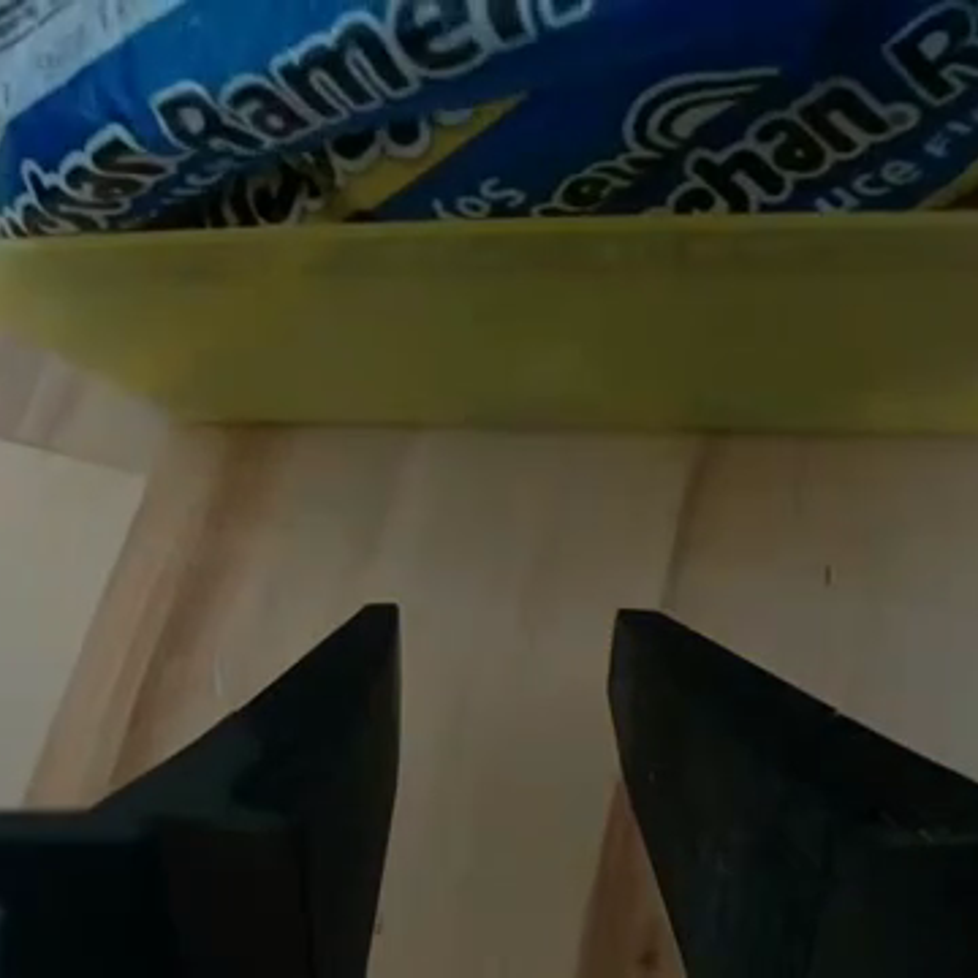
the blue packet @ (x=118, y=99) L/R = left
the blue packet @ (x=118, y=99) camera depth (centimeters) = 8.8
